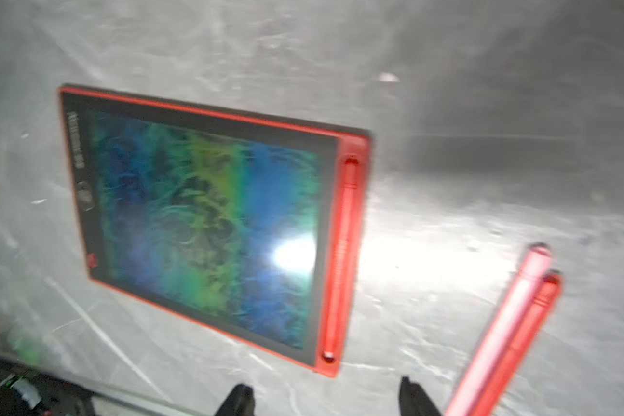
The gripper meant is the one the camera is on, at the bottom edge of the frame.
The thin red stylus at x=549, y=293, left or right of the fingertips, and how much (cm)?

right 11.2

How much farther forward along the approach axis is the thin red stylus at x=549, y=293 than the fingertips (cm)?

6.0

